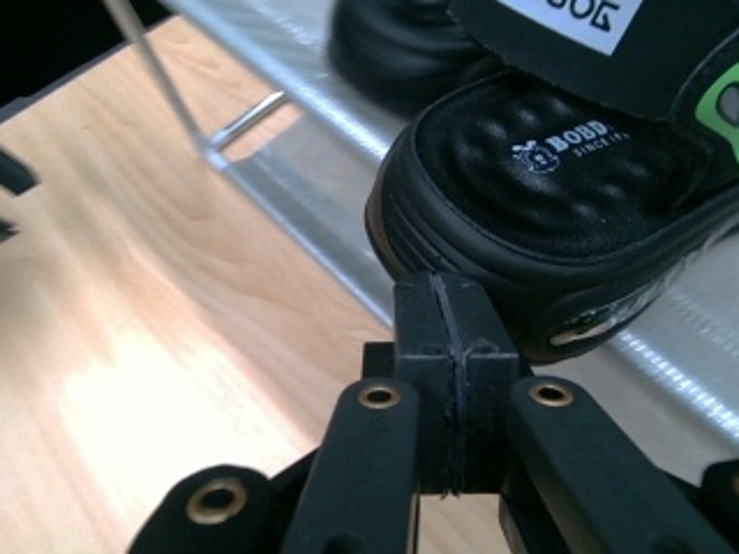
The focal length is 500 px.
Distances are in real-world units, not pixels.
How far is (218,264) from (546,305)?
0.310 meters

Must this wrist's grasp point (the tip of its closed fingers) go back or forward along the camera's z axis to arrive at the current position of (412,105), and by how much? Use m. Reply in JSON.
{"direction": "forward", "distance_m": 0.048}

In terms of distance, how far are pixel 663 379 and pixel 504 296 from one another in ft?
0.174

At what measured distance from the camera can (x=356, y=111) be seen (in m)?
0.167

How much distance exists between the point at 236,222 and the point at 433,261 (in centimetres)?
29.7

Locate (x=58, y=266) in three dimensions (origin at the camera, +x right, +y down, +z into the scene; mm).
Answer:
(-235, -8, 388)

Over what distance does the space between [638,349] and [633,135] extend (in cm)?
5.5

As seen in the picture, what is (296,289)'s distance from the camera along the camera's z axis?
356 millimetres

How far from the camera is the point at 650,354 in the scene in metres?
0.125

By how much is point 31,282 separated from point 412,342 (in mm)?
400

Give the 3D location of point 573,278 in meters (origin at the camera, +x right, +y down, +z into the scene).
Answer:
(0.039, 0.000, 0.094)

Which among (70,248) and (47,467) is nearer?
(47,467)

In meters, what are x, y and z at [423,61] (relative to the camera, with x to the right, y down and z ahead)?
(0.017, -0.066, 0.151)

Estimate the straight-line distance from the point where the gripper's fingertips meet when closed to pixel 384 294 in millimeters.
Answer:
233

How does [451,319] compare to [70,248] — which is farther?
[70,248]

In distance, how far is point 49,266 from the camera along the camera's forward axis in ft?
1.278

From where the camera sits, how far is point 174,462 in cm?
31.5

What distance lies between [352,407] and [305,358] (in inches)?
10.71

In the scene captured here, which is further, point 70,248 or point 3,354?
point 70,248

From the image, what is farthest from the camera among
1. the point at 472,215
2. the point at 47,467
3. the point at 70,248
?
the point at 70,248

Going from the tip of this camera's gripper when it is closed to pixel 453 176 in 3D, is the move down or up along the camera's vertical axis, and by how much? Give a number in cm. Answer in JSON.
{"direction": "up", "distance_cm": 2.8}

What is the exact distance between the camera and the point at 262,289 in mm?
360

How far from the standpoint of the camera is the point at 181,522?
53mm

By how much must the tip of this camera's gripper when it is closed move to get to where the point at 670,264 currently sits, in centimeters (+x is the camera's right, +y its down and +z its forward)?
(5.8, -1.0, 0.4)

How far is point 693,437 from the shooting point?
28.3 centimetres

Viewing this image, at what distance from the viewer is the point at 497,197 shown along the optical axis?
102 millimetres

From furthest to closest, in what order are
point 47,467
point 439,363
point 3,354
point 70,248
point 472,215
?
point 70,248 > point 3,354 > point 47,467 > point 472,215 > point 439,363
